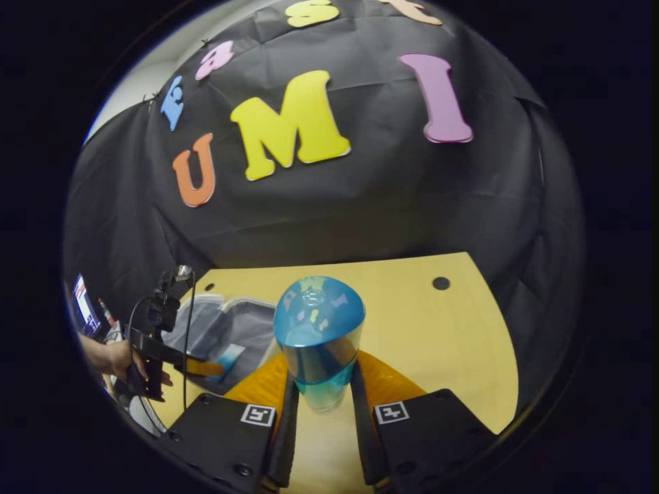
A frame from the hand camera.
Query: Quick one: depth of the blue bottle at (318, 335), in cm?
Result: 7.4 centimeters
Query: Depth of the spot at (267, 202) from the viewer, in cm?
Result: 74.7 centimeters
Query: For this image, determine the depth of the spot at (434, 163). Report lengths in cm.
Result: 58.2 centimeters
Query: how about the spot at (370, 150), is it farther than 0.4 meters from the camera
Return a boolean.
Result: true
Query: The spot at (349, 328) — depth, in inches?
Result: 3.1 inches
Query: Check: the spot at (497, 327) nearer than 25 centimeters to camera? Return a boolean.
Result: false
